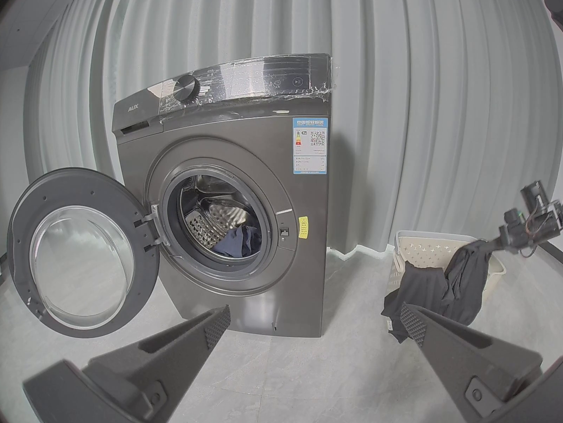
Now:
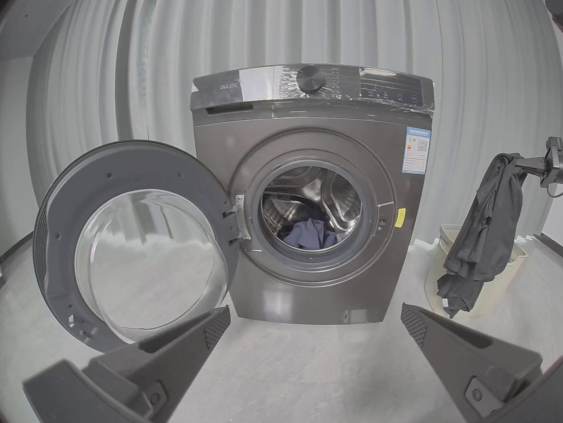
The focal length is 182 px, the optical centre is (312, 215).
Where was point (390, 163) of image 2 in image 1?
[277, 165]
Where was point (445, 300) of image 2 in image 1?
[388, 321]
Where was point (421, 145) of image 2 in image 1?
[315, 138]
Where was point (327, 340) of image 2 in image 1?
[258, 350]
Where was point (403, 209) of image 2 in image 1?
[304, 218]
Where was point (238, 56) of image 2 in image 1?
[191, 63]
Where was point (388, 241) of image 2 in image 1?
[297, 253]
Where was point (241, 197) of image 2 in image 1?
[155, 206]
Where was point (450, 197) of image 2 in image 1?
[426, 198]
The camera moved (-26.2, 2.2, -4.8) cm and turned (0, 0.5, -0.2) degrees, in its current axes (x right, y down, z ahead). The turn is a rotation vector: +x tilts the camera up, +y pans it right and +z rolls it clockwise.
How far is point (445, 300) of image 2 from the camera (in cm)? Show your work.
Same point in image 1: (388, 321)
Lens distortion: too large to triangulate
Depth by eye ≈ 55.4 cm
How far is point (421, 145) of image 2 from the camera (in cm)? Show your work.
Same point in image 1: (315, 138)
Lens distortion: too large to triangulate
Depth by eye ≈ 38.9 cm
